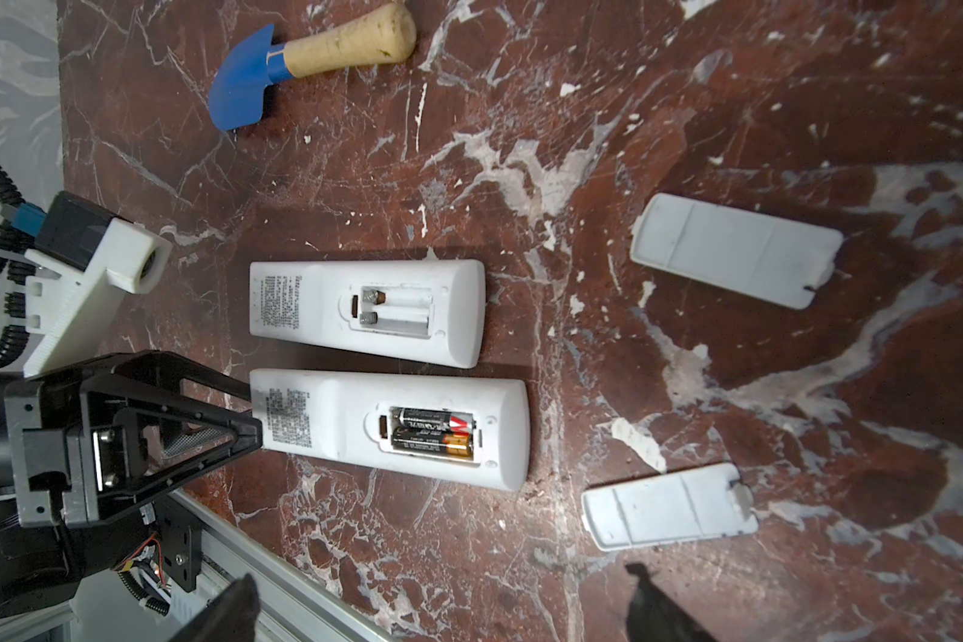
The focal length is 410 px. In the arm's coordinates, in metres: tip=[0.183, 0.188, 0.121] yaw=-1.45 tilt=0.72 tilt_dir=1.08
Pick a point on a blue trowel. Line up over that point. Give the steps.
Blue trowel: pixel (376, 39)
Where the gripper would land: (576, 467)
Gap right in the picture ≈ -0.098 m
Gap up in the picture ≈ 0.197 m
Picture right, in the arm's axes = (cos(yaw), sin(yaw)) = (cos(-1.45), sin(-1.45)) = (0.121, -0.993)
Picture up, in the arm's axes = (-sin(yaw), cos(yaw)) = (0.993, 0.121)
Move = gap right × picture right + gap up × picture up = -0.098 × (0.121, -0.993) + 0.197 × (0.993, 0.121) = (0.184, 0.121) m
Target = tip + move = (0.183, 0.188) + (0.184, 0.121) = (0.367, 0.309) m
Length of the move = √(0.184² + 0.121²) = 0.220 m
Lined up before the move (within 0.02 m)? 0.220 ≥ 0.02, so no
